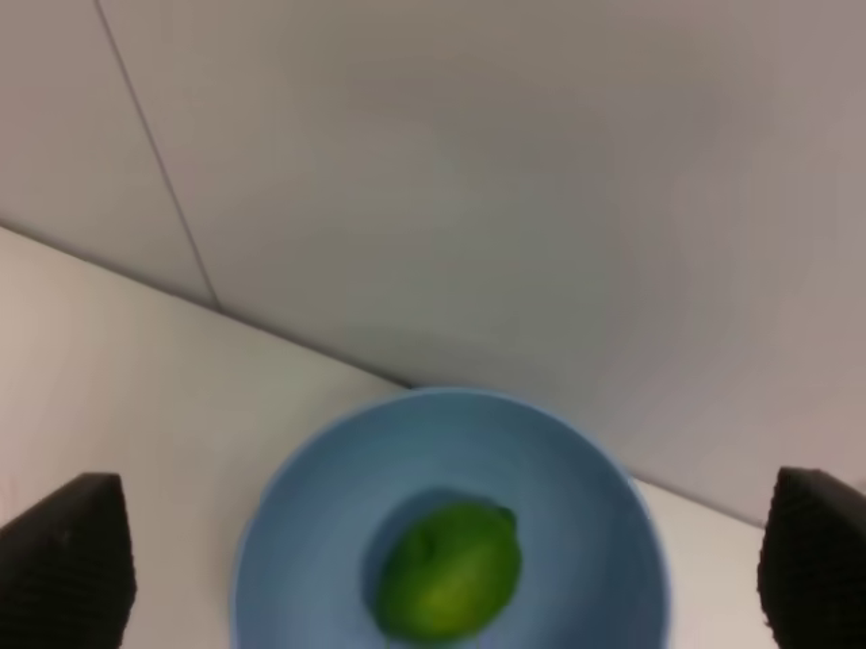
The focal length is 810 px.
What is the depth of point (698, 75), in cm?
23.5
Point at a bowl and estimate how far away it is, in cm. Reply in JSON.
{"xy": [422, 449], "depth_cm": 42.2}
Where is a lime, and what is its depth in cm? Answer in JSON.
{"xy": [452, 571], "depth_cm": 37.5}
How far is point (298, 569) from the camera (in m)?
0.410
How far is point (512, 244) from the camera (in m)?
0.342
